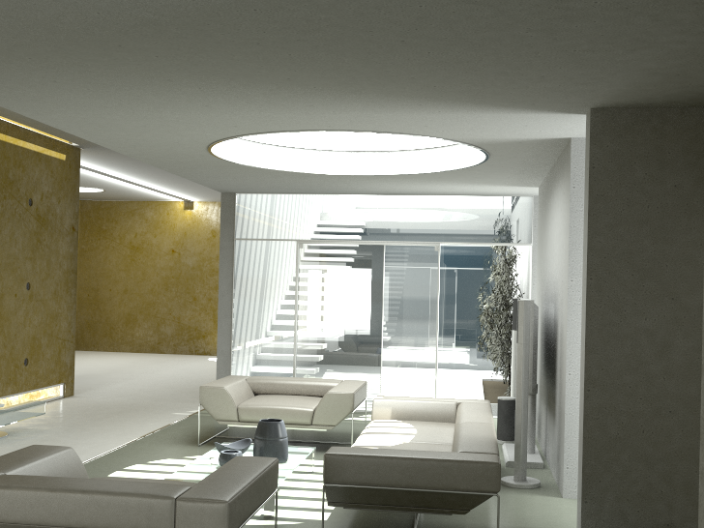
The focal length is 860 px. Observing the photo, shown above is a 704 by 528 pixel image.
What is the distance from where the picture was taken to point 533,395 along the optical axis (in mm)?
7839

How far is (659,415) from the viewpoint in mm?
5310

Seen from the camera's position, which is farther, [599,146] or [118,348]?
[118,348]

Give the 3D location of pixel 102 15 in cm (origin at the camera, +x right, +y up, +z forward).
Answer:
(-110, 109, 379)

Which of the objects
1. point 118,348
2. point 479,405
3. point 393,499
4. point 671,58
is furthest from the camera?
point 118,348

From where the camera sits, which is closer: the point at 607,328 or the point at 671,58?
the point at 671,58

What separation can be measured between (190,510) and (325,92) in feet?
8.48

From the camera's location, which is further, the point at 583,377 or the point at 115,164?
the point at 115,164

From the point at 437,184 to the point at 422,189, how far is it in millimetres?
510

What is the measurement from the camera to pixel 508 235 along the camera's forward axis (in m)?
10.4

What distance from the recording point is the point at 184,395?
11.7 metres

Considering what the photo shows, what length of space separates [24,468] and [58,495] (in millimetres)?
618

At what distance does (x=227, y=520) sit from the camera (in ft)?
12.4

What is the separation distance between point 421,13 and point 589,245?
2.33m

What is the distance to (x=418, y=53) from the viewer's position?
168 inches

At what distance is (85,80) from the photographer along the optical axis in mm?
5013

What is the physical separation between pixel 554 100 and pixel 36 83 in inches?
122

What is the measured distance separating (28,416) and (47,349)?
2439 mm

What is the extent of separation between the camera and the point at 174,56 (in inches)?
174

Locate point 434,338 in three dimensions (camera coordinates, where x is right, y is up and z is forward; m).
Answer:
(1.01, -0.92, 10.47)

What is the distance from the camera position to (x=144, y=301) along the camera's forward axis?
1849 centimetres

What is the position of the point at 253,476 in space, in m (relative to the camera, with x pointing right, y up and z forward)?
(-0.49, -1.07, 4.29)

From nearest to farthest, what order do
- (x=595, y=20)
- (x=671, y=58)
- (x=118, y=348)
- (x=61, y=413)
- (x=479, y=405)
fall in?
1. (x=595, y=20)
2. (x=671, y=58)
3. (x=479, y=405)
4. (x=61, y=413)
5. (x=118, y=348)
